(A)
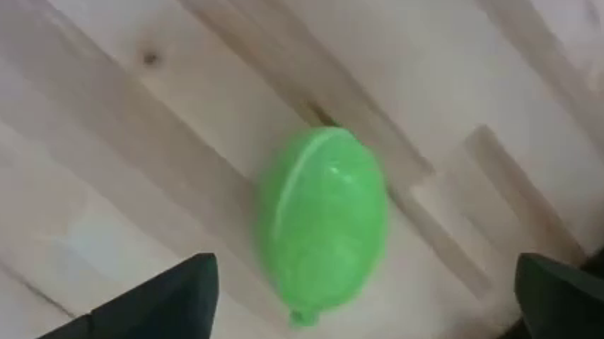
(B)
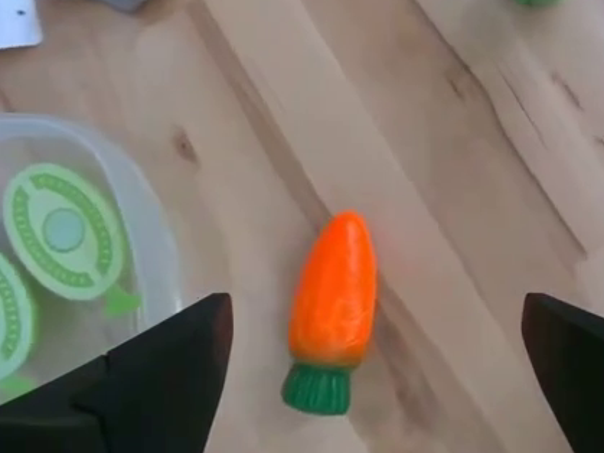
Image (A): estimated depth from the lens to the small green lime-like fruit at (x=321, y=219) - 16.8 cm.
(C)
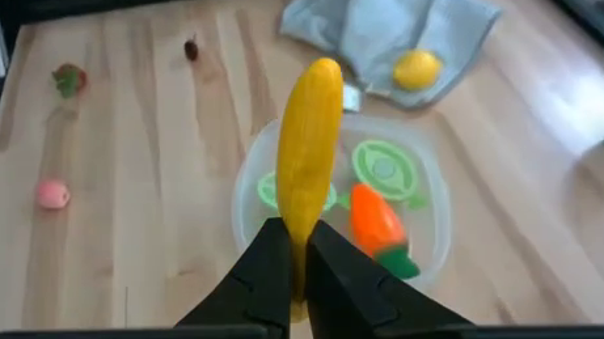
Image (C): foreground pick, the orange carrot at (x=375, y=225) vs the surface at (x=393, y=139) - The orange carrot at (x=375, y=225).
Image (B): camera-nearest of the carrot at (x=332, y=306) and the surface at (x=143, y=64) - The carrot at (x=332, y=306).
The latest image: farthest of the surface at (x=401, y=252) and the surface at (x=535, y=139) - The surface at (x=535, y=139).
